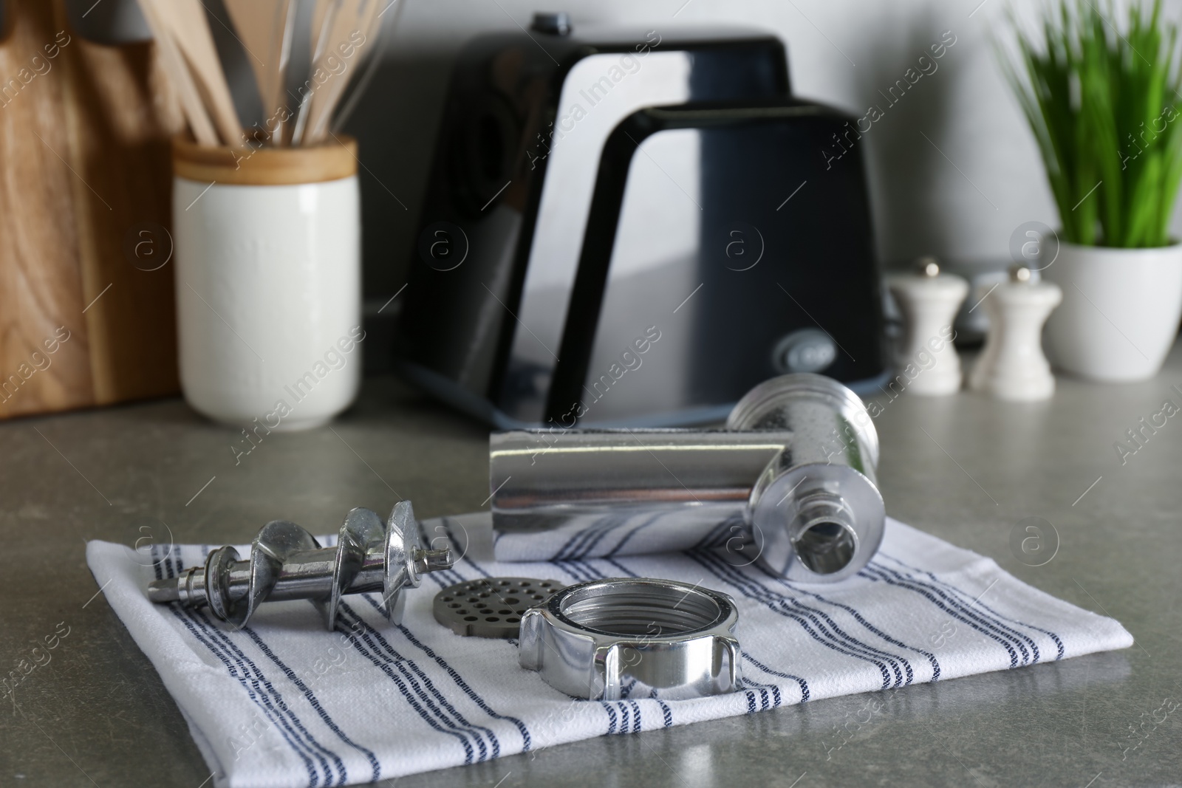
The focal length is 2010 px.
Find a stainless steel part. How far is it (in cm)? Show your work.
Location: (713, 481)
Edges: (490, 481), (872, 478)
Apparent span = √((872 - 490)² + (481 - 478)²) = 382 px
Real span ≈ 16.2 cm
Distance from the camera = focal length · real span / apparent span = 2010 · 16.2 / 382 = 85.2 cm
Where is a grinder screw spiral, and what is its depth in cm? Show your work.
Location: (311, 567)
Edges: (148, 593), (451, 551)
Apparent span = √((451 - 148)² + (593 - 551)²) = 306 px
Real span ≈ 12.0 cm
Distance from the camera = focal length · real span / apparent span = 2010 · 12.0 / 306 = 78.8 cm
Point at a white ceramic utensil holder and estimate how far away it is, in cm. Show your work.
Location: (267, 283)
Edges: (263, 148), (275, 429)
Apparent span = √((275 - 263)² + (429 - 148)²) = 281 px
Real span ≈ 14.6 cm
Distance from the camera = focal length · real span / apparent span = 2010 · 14.6 / 281 = 104.4 cm
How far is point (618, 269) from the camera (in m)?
1.042
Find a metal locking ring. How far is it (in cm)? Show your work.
Location: (634, 639)
Edges: (520, 639), (738, 642)
Apparent span = √((738 - 520)² + (642 - 639)²) = 218 px
Real span ≈ 8.0 cm
Distance from the camera = focal length · real span / apparent span = 2010 · 8.0 / 218 = 73.8 cm
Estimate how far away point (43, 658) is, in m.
0.785
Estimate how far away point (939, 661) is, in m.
0.774
